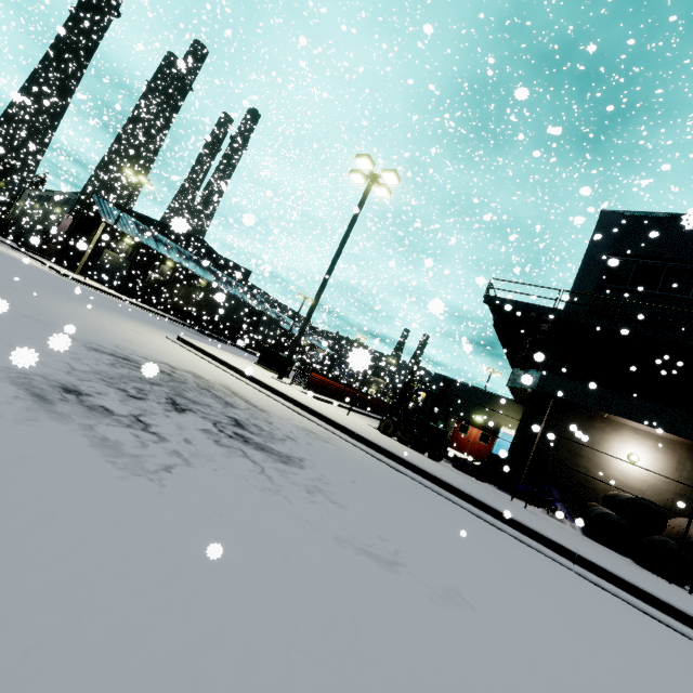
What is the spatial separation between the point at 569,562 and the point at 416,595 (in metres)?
4.98

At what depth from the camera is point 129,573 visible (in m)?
1.71

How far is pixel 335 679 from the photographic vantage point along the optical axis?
1645mm

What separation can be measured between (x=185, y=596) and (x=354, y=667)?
0.92 m

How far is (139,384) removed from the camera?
5199 mm

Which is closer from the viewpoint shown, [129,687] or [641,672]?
[129,687]

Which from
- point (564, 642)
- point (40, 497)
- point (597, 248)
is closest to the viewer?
point (40, 497)

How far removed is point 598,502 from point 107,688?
741 inches

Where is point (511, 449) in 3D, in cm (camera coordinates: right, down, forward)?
(808, 506, 1695)

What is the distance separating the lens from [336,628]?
1982mm

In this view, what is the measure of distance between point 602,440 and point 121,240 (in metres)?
45.2

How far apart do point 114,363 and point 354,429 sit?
18.7 feet

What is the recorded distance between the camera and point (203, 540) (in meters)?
2.23

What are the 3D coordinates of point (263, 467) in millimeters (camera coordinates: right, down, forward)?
(-977, 1424, 4086)

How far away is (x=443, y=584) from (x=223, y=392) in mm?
5999

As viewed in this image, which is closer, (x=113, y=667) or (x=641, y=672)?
(x=113, y=667)

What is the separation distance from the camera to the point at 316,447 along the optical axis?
21.0 feet

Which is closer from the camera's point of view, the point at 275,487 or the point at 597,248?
the point at 275,487

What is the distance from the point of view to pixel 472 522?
239 inches

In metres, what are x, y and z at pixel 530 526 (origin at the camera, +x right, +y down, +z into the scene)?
(3.48, 3.42, 6.57)

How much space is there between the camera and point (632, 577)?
613cm

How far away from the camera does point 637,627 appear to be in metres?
4.41

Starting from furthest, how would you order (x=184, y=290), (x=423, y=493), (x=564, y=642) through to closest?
(x=184, y=290), (x=423, y=493), (x=564, y=642)
